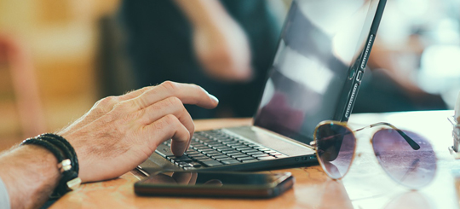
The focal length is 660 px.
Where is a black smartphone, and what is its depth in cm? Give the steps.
Pixel: (215, 185)
Endpoints: (135, 185), (293, 183)
Size in pixels = √((293 - 135)² + (185 - 183)²) = 158 px
Actual size ≈ 13.1 cm
Depth = focal length · actual size / size in pixels = 660 · 13.1 / 158 = 54.7 cm
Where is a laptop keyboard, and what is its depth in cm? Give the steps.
Pixel: (219, 150)
Endpoints: (158, 152), (285, 155)
Size in pixels = √((285 - 158)² + (155 - 152)²) = 127 px
Actual size ≈ 13.3 cm
Depth = focal length · actual size / size in pixels = 660 · 13.3 / 127 = 69.1 cm
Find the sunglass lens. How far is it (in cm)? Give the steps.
Pixel: (405, 158)
Endpoints: (374, 134), (432, 178)
Size in pixels = √((432 - 374)² + (178 - 134)²) = 73 px
Actual size ≈ 6.6 cm
Depth = focal length · actual size / size in pixels = 660 · 6.6 / 73 = 59.7 cm
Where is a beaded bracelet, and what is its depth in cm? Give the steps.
Pixel: (63, 160)
Endpoints: (46, 133), (74, 188)
Size in pixels = √((74 - 46)² + (188 - 133)²) = 62 px
Actual size ≈ 5.7 cm
Depth = focal length · actual size / size in pixels = 660 · 5.7 / 62 = 60.7 cm
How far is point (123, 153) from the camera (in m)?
0.630
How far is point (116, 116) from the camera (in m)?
0.668
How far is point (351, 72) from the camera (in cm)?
68.0
